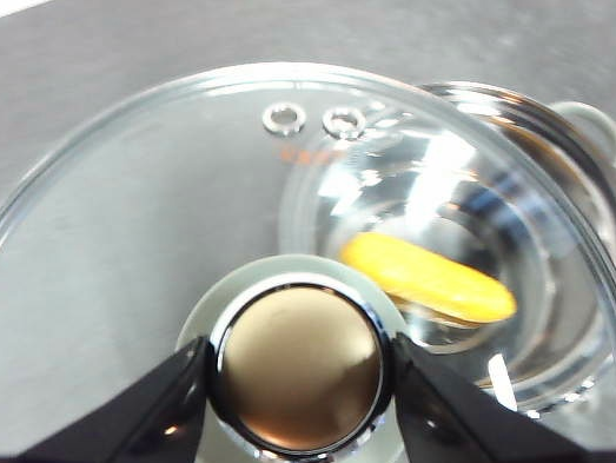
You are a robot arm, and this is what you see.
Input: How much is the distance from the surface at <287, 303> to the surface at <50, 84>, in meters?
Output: Around 0.565 m.
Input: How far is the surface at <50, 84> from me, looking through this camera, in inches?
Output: The depth is 22.9 in.
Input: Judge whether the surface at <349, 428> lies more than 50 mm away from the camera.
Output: Yes
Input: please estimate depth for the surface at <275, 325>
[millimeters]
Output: Estimated at 119 mm.
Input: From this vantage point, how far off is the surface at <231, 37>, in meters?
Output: The surface at <231, 37> sits about 0.607 m away.
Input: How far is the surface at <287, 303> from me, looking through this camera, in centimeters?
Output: It's 12.1 cm away.
